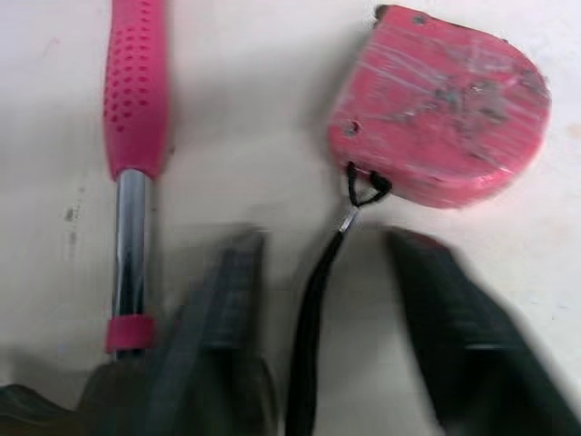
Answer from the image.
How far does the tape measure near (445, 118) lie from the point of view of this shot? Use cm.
10.0 cm or so.
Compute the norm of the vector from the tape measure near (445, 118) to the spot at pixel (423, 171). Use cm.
Looks like 1.8 cm.
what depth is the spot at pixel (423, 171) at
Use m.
It's about 0.095 m away.
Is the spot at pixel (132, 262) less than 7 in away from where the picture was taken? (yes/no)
Yes.
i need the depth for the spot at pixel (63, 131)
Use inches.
I'd estimate 5.3 in.
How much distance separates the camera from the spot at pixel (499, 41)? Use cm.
Depth: 10.9 cm.
